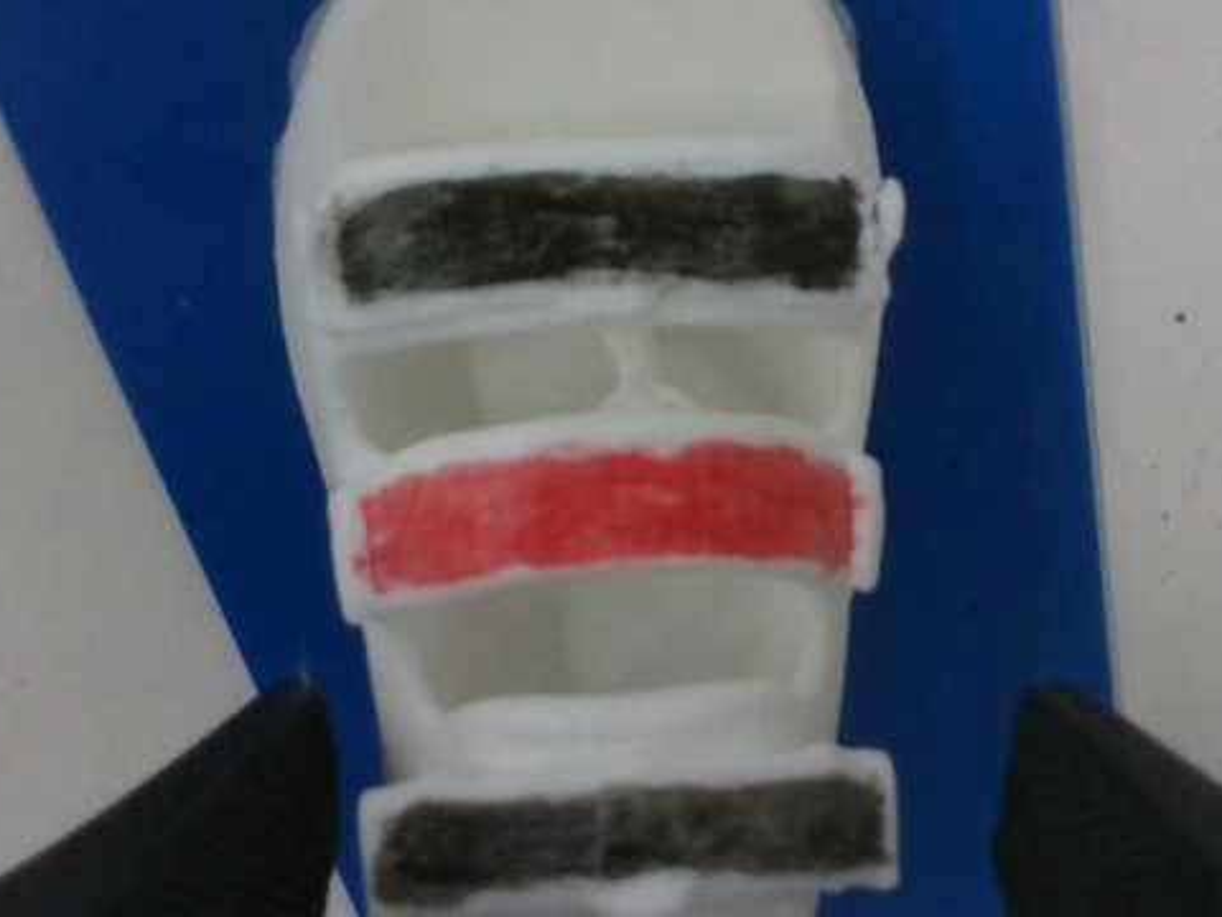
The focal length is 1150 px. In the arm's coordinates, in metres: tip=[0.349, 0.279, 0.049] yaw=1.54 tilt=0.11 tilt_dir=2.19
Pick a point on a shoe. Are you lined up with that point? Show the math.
Shoe: pixel (599, 510)
Where the gripper would land: (641, 624)
Offset right in the picture ≈ -0.009 m
Offset up in the picture ≈ 0.035 m
Picture right, in the arm's axes = (cos(yaw), sin(yaw)) = (cos(1.54), sin(1.54)) = (0.031, 1.000)
Picture up, in the arm's axes = (-sin(yaw), cos(yaw)) = (-1.000, 0.031)
Move = offset right × picture right + offset up × picture up = -0.009 × (0.031, 1.000) + 0.035 × (-1.000, 0.031) = (-0.035, -0.008) m
Goal = tip + move = (0.349, 0.279) + (-0.035, -0.008) = (0.314, 0.271) m
Distance to move = √((-0.035)² + (-0.008)²) = 0.036 m
Lined up (within 0.02 m)? 0.036 ≥ 0.02, so no
